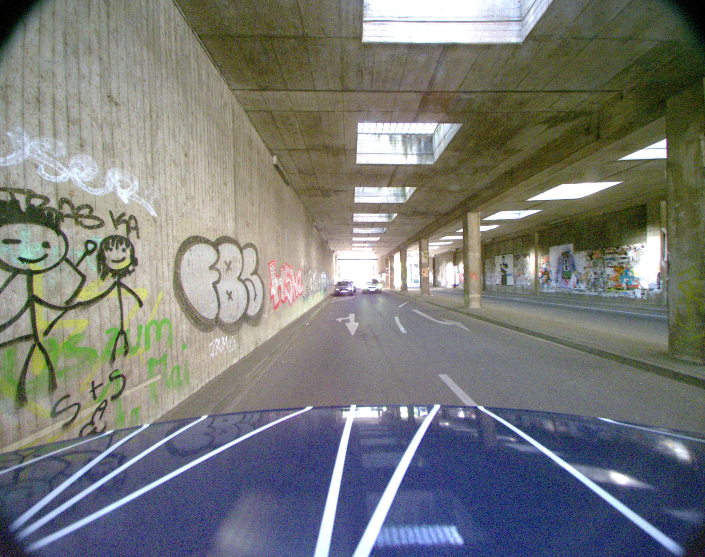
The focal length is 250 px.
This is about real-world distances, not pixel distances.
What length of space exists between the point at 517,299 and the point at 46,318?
20287 mm

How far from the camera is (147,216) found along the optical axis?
2612mm

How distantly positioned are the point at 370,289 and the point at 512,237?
42.5 feet

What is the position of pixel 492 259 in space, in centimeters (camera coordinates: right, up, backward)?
(1315, 202, -2345)

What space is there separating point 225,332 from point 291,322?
15.2ft

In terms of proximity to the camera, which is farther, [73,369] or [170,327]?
[170,327]

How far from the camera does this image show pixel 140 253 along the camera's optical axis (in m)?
2.52

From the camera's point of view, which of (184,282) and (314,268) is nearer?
(184,282)

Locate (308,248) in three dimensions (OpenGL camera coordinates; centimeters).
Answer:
(-230, 166, -1241)

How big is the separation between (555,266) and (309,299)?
16048 millimetres

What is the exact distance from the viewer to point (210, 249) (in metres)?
3.79

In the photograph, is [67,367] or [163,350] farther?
[163,350]

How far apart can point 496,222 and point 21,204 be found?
1801 cm

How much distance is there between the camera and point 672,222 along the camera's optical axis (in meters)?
3.78

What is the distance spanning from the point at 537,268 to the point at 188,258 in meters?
20.9

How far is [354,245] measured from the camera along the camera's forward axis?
26163 millimetres

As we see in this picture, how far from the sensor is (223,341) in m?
4.06

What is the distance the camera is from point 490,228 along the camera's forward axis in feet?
59.2

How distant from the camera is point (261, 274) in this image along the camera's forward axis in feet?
19.2

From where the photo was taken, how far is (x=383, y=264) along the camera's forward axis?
38.3 metres

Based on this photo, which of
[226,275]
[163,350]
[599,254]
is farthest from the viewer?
[599,254]

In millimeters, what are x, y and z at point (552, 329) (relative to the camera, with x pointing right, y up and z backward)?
(5463, -1323, -6815)

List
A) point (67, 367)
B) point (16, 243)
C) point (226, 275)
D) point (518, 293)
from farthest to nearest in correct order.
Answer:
point (518, 293) > point (226, 275) > point (67, 367) > point (16, 243)
